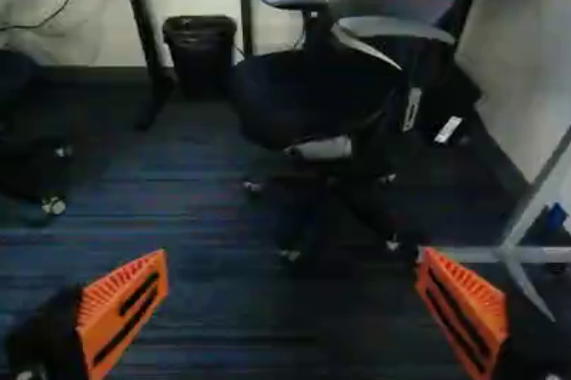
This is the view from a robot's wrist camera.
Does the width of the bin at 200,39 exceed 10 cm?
Yes.

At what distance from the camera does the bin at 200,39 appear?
179 cm.

